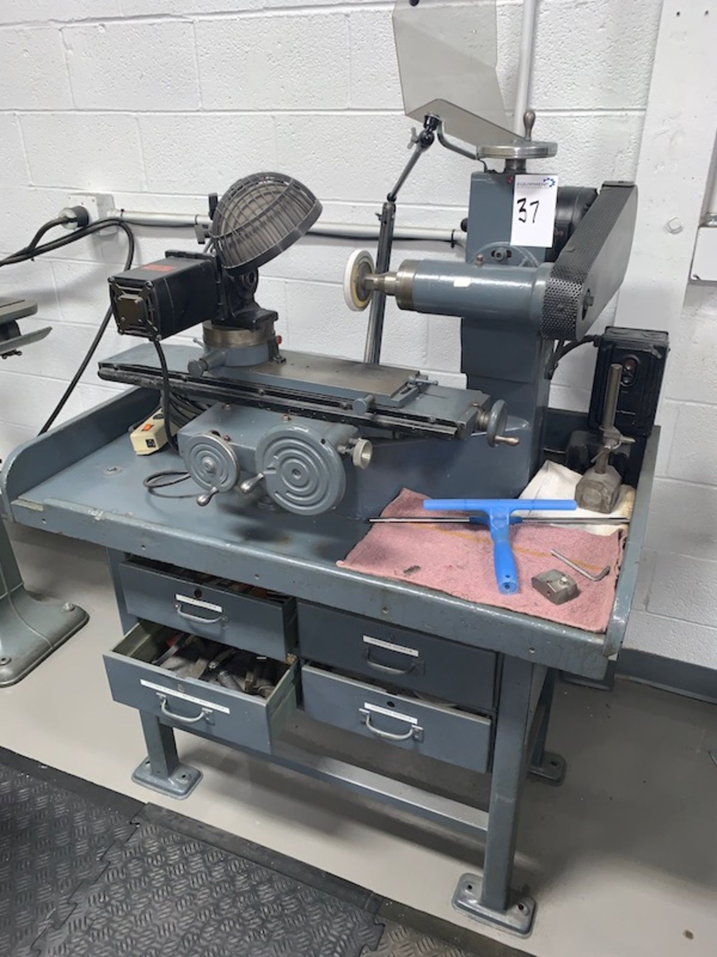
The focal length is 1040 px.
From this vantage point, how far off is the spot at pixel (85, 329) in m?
2.64

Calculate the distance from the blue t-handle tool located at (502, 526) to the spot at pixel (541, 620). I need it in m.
0.21

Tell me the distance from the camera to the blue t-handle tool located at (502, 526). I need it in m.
1.62

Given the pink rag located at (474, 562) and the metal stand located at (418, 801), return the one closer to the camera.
pink rag

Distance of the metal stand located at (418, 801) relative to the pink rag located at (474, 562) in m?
0.54

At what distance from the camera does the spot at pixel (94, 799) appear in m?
2.15

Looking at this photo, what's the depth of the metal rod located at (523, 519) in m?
1.67

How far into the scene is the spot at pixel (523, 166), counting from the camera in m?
1.59

